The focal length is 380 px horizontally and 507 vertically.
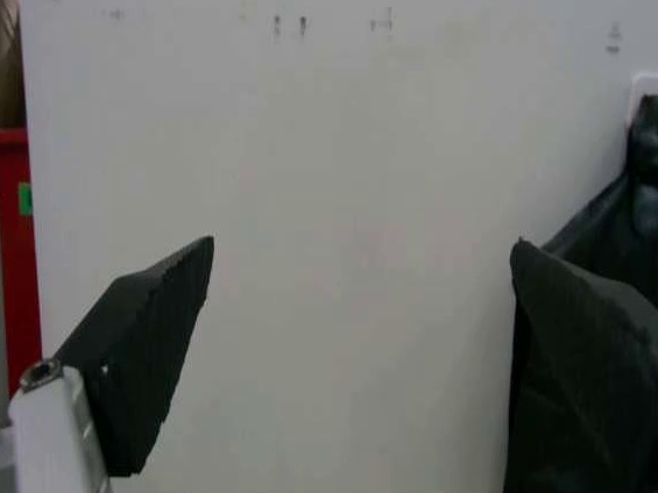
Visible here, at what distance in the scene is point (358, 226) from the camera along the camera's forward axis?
0.463 metres

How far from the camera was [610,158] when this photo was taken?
0.462m

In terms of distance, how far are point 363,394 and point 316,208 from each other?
186 mm

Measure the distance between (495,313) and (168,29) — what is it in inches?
18.58

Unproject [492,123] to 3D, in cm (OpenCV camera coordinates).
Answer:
(19.6, -11.1, 45.6)

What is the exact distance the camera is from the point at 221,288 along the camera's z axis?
1.500 feet

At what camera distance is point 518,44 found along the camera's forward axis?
447 mm

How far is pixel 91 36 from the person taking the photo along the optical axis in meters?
0.436

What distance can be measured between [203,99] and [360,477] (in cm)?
40.1

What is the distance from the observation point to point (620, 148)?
0.460m

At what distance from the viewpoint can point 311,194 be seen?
0.457 meters

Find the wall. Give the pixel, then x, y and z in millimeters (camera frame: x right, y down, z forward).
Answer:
(354, 261), at (31, 13, 467)

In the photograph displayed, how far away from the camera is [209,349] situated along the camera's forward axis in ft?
1.499

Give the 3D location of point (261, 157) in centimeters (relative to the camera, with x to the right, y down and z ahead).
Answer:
(-8.0, -7.9, 45.1)

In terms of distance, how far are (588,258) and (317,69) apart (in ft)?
1.196
